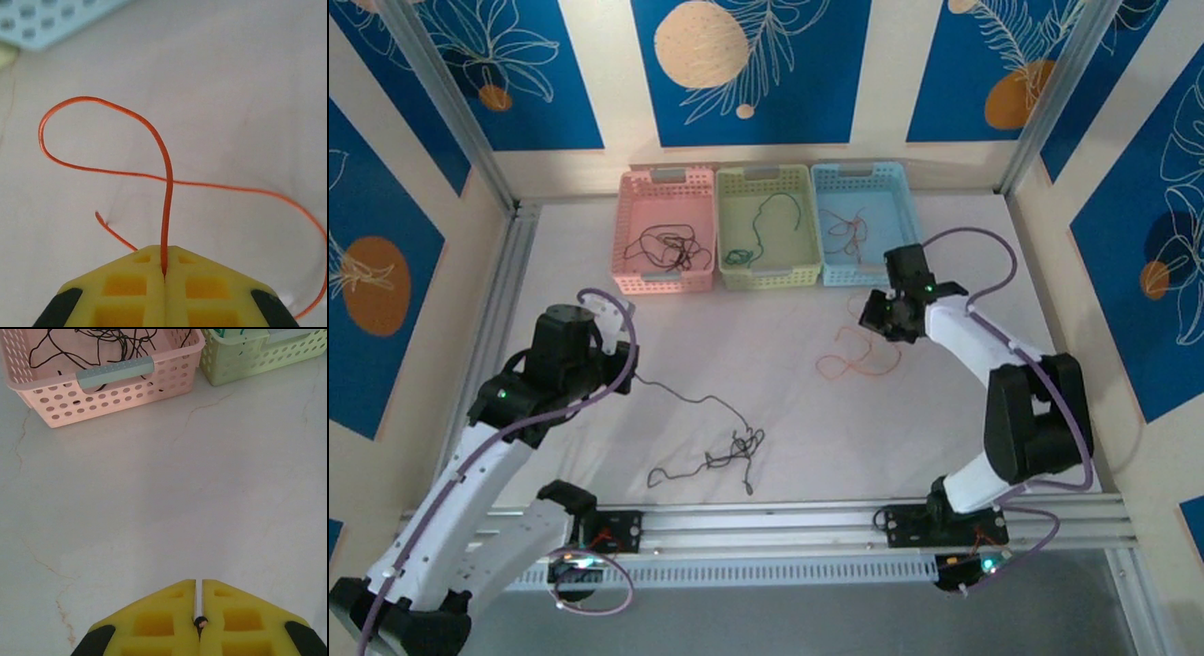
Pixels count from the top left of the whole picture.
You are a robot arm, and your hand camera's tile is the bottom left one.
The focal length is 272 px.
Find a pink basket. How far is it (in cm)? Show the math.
Location: (65, 401)
Endpoints: (5, 378), (193, 378)
Size in the image = 193 − 5 = 188 px
Physical size ≈ 20.2 cm
Distance = focal length × physical size ÷ size in the image = 272 × 20.2 ÷ 188 = 29.2 cm
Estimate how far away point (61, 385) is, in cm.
27.0
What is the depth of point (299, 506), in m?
0.325
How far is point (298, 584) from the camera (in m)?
0.293
